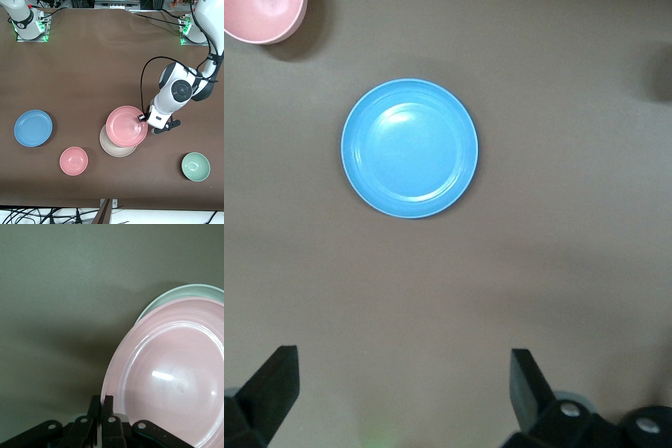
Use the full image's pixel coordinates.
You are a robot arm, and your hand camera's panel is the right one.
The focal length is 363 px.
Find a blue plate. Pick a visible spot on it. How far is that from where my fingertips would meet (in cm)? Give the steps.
Where the fingertips would meet: at (408, 356), depth ≈ 16.4 cm
Blue plate: at (410, 148), depth ≈ 53.8 cm
Ahead = object depth - fingertip depth = 53.8 - 16.4 = 37.4 cm
Right of the fingertips ≈ -2.1 cm
Down from the fingertips ≈ -17.5 cm
Distance = √(ahead² + right² + down²) = √(37.4² + (-2.1)² + (-17.5)²) = 41.3 cm
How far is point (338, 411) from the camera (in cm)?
65.3
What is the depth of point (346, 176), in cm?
55.8
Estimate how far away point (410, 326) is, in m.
0.608
